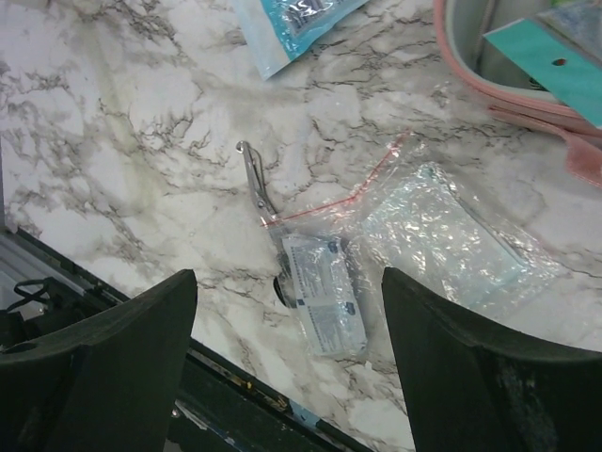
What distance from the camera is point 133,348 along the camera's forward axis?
9.3 centimetres

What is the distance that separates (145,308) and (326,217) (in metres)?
0.20

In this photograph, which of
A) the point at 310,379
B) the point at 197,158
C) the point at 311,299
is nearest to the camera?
the point at 311,299

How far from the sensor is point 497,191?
22.6 cm

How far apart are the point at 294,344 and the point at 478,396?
272mm

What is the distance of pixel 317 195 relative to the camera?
0.29 meters

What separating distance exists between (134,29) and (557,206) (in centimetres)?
39.7

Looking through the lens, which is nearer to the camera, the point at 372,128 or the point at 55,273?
the point at 372,128

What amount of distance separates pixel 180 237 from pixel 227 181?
9.0 cm

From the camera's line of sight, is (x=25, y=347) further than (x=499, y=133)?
No

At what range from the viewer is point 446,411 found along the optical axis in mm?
83

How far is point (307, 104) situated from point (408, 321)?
0.21 metres

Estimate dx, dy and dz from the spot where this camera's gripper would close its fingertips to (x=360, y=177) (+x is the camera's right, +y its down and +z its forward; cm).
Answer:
(4.8, -5.6, 12.0)

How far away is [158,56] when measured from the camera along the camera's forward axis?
1.158 feet

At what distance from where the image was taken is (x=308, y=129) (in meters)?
0.28

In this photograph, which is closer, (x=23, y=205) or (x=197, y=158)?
(x=197, y=158)

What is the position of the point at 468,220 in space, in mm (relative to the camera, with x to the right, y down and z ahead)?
(105, -5, 234)

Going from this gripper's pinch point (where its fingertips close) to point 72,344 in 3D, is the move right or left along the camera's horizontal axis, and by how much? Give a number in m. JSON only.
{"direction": "left", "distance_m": 0.042}

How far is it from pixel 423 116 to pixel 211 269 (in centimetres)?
24.0

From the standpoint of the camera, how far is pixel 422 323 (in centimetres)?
9.7

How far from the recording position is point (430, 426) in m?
0.09

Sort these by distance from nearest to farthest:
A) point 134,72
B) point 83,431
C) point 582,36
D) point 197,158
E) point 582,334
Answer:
point 83,431, point 582,36, point 582,334, point 197,158, point 134,72

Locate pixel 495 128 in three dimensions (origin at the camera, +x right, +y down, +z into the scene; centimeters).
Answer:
(11.6, -6.0, 22.1)

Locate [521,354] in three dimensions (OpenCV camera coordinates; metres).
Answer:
(0.036, 0.021, 0.061)

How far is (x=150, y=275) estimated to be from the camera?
417mm

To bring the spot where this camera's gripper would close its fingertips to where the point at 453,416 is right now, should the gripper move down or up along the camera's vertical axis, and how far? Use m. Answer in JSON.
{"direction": "down", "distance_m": 0.021}

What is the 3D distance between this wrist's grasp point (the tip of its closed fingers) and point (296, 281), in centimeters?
14.8
